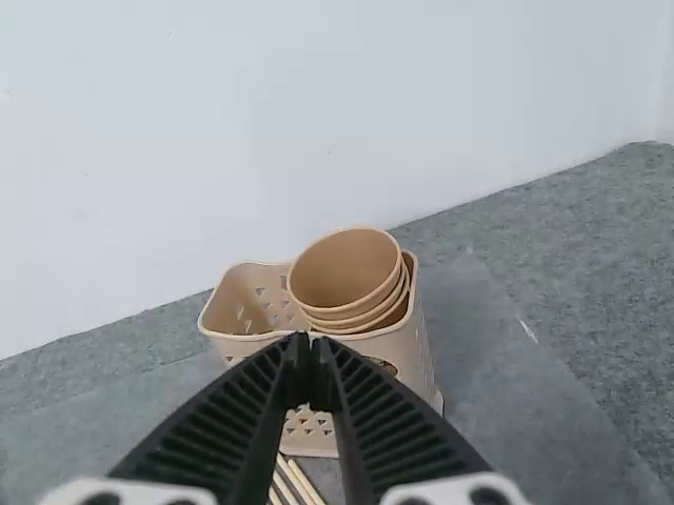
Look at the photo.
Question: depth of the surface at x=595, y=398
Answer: 37.9 cm

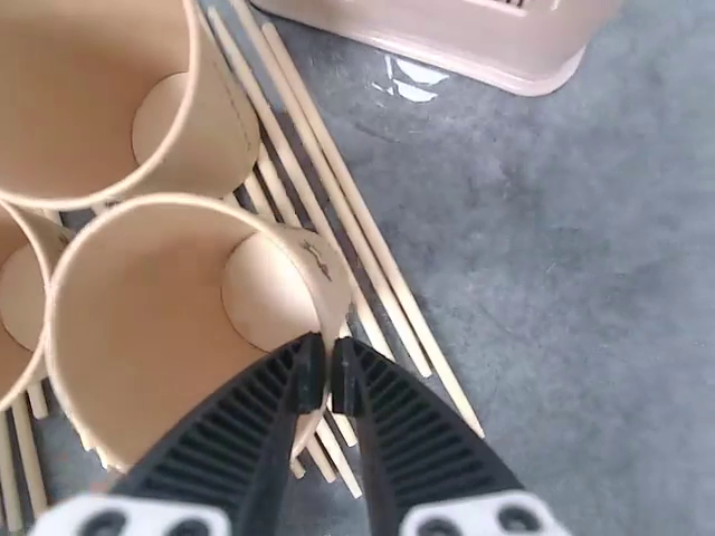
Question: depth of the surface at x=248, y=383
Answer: 10.9 cm

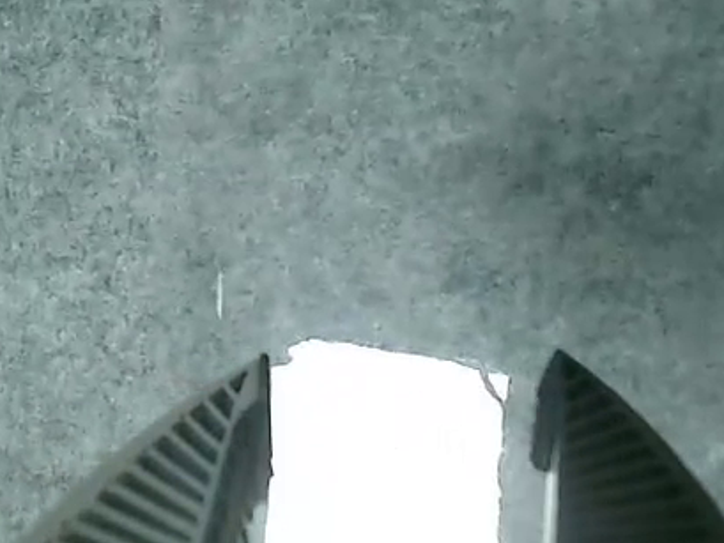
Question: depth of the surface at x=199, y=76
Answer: 19.5 cm

